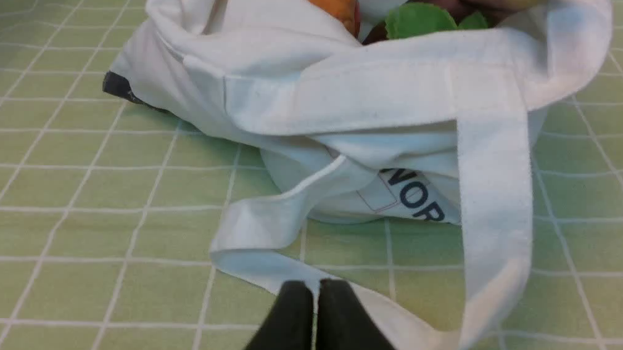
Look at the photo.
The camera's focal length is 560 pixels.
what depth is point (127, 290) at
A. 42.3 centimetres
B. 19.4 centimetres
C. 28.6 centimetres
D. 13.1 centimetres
C.

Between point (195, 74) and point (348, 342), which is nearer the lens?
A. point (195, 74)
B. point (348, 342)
B.

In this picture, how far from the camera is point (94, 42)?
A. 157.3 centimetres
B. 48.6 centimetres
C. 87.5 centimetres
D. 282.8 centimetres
B.

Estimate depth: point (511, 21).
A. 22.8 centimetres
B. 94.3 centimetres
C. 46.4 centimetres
A.

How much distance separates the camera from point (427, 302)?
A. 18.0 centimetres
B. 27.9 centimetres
B.

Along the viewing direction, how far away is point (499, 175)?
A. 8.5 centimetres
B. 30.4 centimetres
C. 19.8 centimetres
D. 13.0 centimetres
C.

